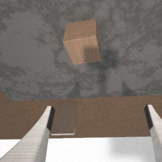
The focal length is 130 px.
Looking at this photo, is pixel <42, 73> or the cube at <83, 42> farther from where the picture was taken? pixel <42, 73>
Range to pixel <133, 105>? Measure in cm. 223.4 cm
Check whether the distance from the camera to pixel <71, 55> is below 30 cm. yes
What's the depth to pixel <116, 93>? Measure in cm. 39.9 cm
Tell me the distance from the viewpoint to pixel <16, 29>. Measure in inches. 9.8 in
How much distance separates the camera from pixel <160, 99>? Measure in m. 1.984 m
